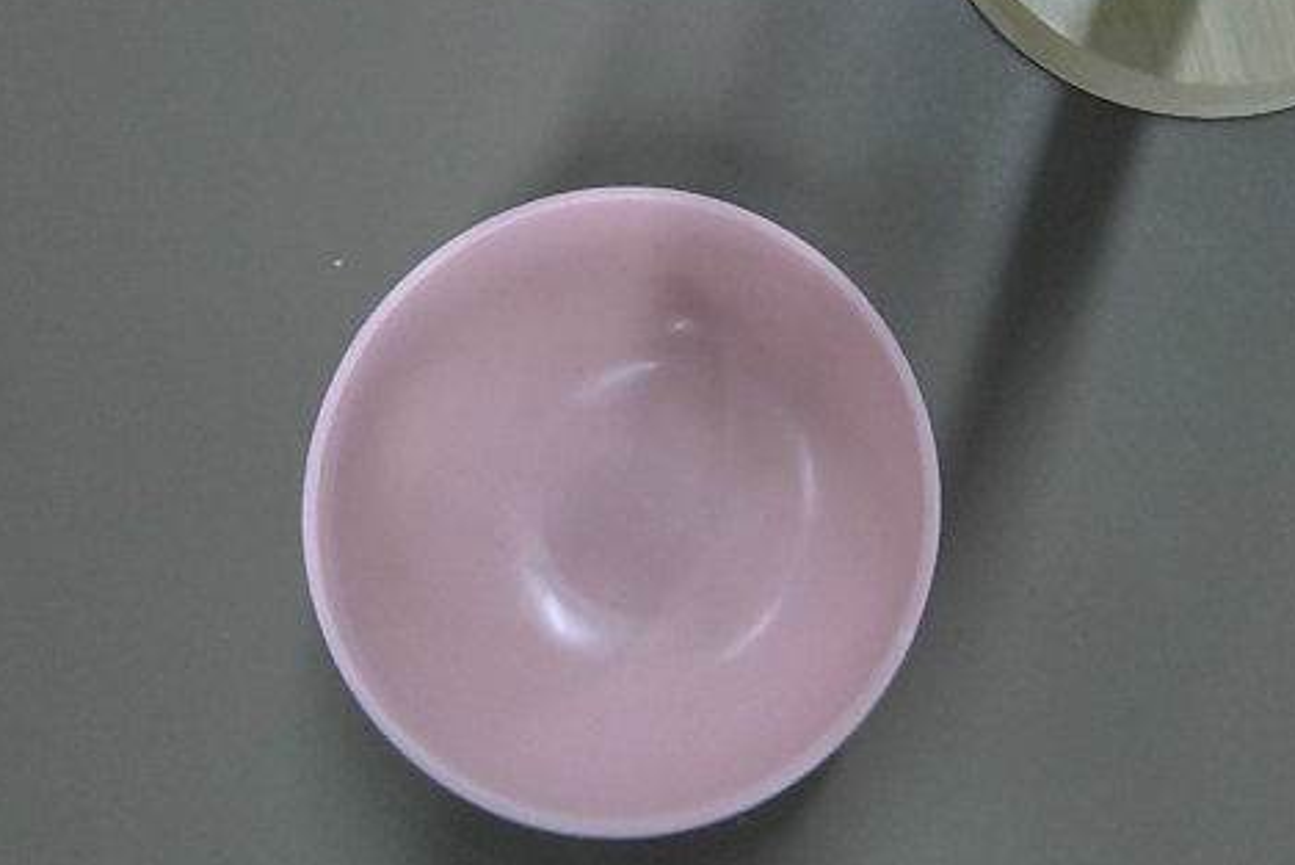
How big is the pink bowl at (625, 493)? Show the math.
True size ≈ 13.9 cm
Opposite edges: (621, 189), (621, 835)
Apparent size = 835 − 189 = 646 px
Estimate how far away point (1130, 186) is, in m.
0.342
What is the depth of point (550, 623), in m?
0.321
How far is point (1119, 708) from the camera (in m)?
0.317
